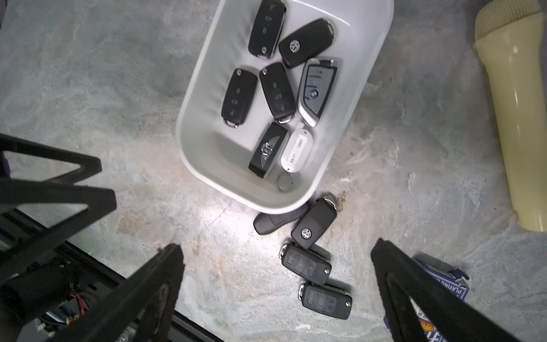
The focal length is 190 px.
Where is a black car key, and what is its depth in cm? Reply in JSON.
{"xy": [242, 87], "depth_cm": 25.6}
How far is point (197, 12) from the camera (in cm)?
28.1
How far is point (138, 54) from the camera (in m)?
0.292
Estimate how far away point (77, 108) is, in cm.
30.2
